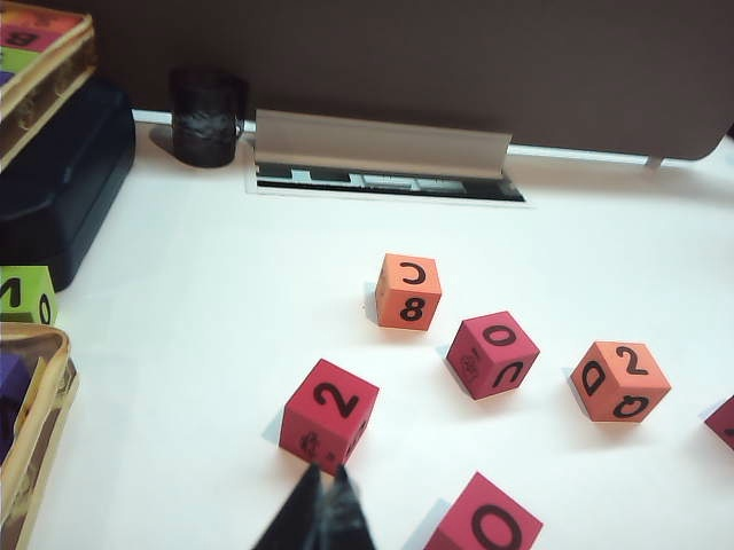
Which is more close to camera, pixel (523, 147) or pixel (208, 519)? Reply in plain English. Pixel (208, 519), by the look of it.
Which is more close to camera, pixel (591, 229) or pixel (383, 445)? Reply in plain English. Pixel (383, 445), by the look of it.
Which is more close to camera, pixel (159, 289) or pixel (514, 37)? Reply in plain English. Pixel (159, 289), by the look of it.
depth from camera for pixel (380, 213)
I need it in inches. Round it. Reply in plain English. The camera is 25in from pixel (380, 213).
